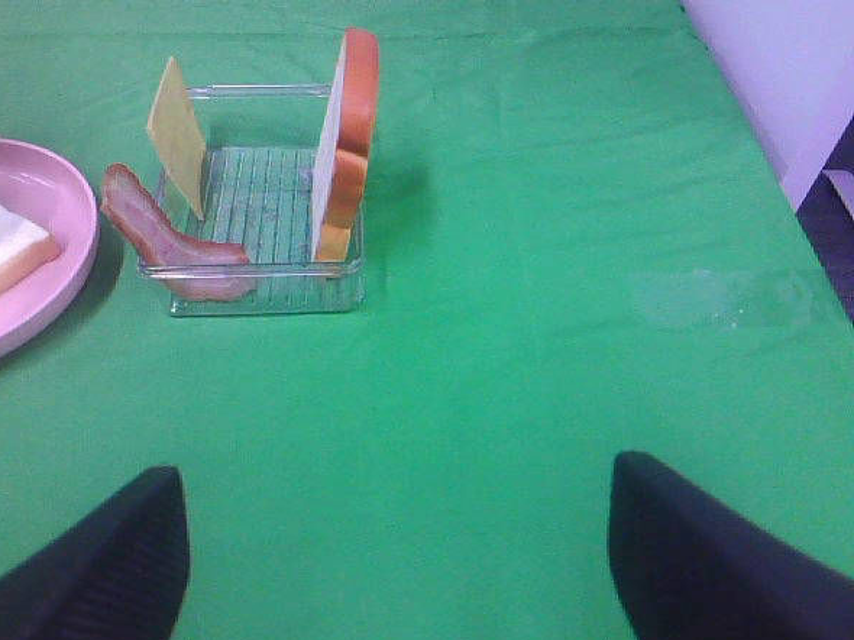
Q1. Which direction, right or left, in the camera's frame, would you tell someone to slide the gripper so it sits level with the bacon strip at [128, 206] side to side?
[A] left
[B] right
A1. A

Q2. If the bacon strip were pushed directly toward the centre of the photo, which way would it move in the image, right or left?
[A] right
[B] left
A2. A

